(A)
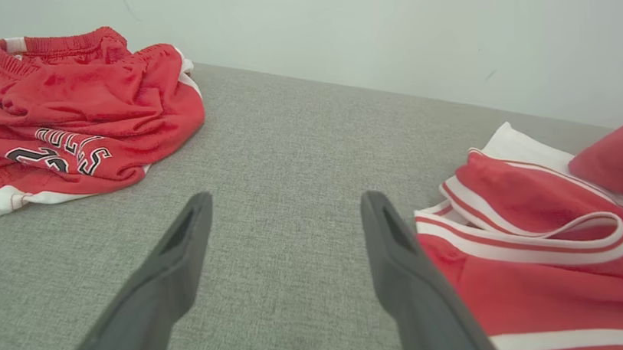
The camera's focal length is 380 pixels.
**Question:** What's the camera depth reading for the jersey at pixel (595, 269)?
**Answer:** 19.3 cm

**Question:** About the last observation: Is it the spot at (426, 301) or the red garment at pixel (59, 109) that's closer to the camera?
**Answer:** the spot at (426, 301)

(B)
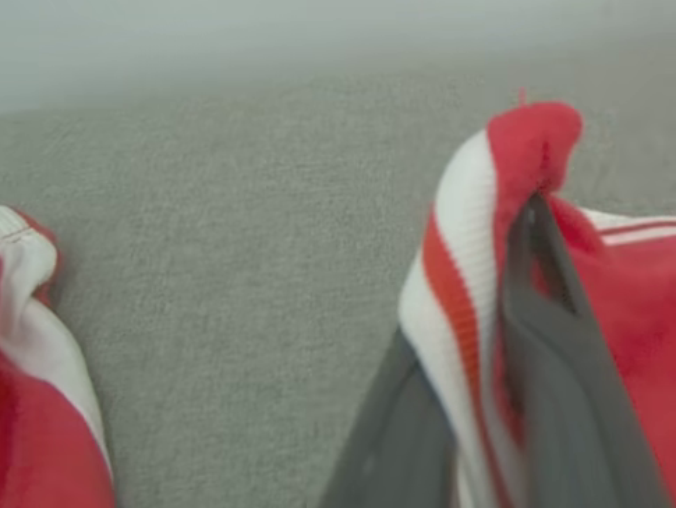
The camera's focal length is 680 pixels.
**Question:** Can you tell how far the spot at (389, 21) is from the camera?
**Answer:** 43.1 cm

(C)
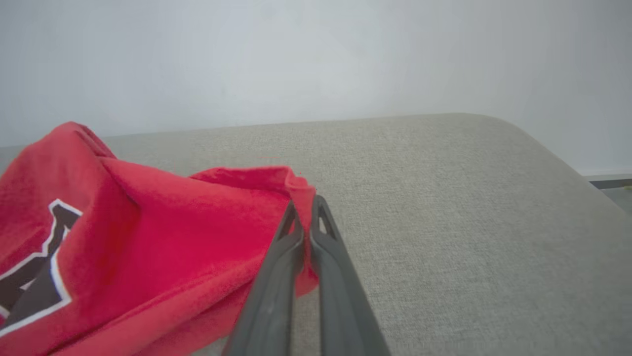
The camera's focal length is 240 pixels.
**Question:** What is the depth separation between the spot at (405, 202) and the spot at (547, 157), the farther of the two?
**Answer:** 5.4 cm

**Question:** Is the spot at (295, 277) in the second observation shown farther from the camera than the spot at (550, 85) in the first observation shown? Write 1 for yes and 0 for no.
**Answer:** 0

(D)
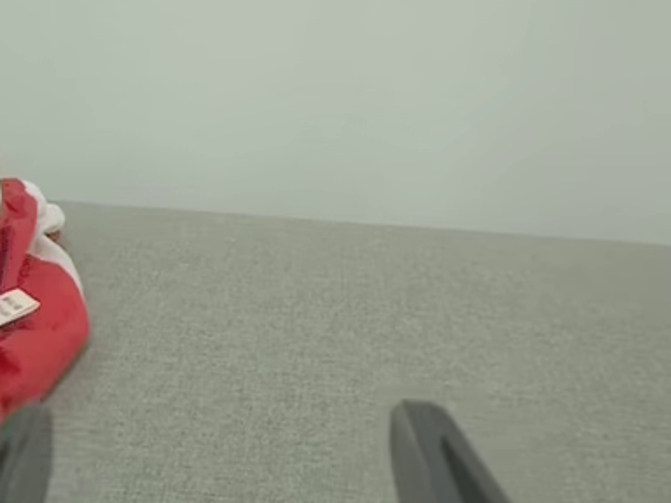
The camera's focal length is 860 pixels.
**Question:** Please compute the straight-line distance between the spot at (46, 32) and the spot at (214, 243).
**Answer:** 26.5 cm

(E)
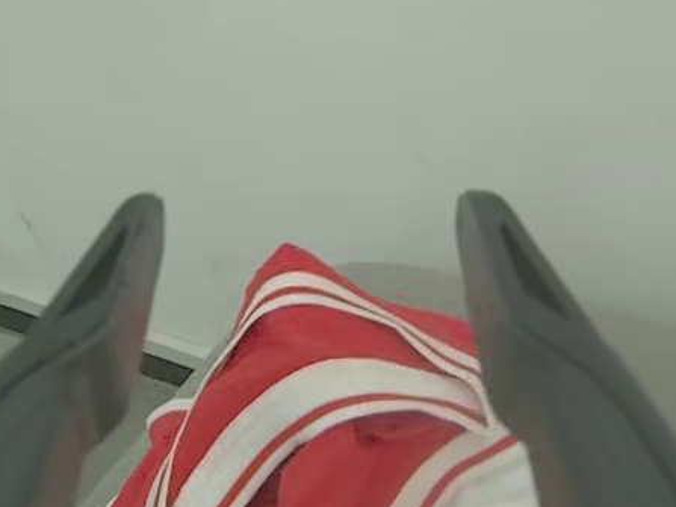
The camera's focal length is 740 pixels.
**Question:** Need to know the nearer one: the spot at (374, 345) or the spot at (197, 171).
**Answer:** the spot at (374, 345)

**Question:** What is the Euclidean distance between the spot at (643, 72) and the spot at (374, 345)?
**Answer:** 34.5 cm

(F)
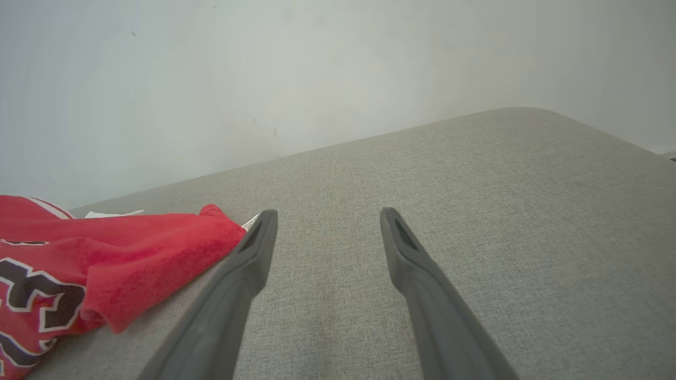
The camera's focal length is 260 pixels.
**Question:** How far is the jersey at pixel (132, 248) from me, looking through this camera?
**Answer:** 20.0 cm

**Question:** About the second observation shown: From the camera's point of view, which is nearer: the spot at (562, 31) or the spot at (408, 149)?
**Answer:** the spot at (408, 149)

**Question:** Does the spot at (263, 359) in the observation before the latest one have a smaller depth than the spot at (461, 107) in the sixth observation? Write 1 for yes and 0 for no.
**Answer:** 1

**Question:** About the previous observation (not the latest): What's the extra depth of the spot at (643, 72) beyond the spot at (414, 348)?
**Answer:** 22.7 cm

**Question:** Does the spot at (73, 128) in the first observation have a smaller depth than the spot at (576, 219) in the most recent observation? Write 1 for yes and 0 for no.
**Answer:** 0

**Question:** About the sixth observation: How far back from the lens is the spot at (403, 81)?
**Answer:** 50.2 cm

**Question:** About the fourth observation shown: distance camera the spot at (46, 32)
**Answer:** 59.1 cm

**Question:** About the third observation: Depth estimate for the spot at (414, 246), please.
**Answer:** 17.7 cm

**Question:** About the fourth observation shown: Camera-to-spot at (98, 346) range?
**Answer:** 31.4 cm

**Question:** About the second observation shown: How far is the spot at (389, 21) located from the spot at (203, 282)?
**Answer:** 25.4 cm

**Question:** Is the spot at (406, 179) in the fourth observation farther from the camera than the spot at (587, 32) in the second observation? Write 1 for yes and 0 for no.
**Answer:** 1

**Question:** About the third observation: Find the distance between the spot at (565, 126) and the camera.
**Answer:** 49.6 cm

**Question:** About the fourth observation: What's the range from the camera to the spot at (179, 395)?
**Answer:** 28.6 cm

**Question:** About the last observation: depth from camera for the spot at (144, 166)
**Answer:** 57.7 cm

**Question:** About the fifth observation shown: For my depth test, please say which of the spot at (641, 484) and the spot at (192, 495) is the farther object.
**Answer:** the spot at (192, 495)

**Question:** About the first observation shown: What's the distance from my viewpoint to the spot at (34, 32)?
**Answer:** 57.2 cm

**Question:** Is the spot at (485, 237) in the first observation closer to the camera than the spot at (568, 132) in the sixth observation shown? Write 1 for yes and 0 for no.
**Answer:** 1

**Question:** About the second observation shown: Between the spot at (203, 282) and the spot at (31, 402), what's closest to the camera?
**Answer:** the spot at (31, 402)

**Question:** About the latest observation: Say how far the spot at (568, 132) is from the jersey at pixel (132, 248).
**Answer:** 46.6 cm

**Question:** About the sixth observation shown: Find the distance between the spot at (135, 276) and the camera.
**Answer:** 18.1 cm

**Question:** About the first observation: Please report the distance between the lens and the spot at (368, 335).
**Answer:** 17.7 cm

